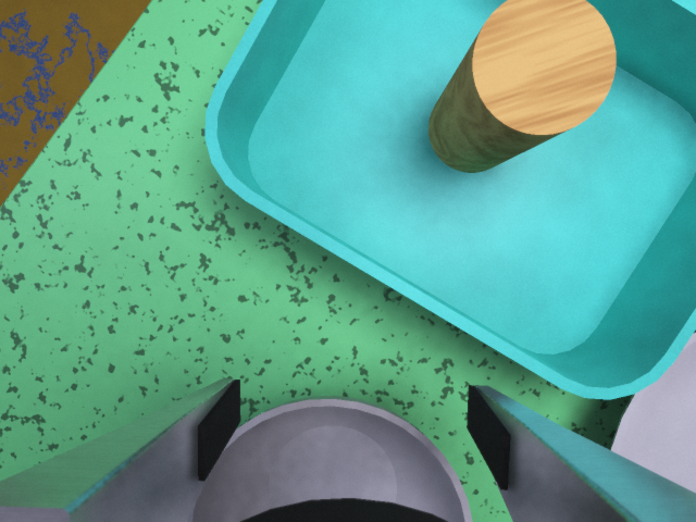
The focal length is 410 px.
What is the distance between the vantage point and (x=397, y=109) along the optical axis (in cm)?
19.6

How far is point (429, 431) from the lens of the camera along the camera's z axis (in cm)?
20.9

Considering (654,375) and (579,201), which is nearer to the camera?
(654,375)

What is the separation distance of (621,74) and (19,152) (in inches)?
44.07

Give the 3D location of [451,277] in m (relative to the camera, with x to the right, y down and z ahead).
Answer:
(0.050, 0.008, 0.201)

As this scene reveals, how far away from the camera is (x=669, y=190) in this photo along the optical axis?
196 mm

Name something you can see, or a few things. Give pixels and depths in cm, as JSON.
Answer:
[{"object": "bowl", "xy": [328, 462], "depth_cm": 20.7}, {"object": "tray", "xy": [504, 234], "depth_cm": 19.9}, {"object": "cylinder", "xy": [523, 83], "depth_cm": 12.2}]

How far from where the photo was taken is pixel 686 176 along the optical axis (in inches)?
7.70

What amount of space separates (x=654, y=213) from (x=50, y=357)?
305 mm

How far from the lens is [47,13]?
2.915 feet

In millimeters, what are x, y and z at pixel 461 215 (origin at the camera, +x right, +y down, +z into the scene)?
(55, -22, 199)

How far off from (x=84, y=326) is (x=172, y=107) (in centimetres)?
11.8

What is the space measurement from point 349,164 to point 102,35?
0.973m

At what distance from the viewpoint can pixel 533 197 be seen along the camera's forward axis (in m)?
0.198

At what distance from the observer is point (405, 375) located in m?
0.207

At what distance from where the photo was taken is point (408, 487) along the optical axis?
20.2 cm

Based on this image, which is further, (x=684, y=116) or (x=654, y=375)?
(x=684, y=116)

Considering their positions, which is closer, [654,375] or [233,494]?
[654,375]
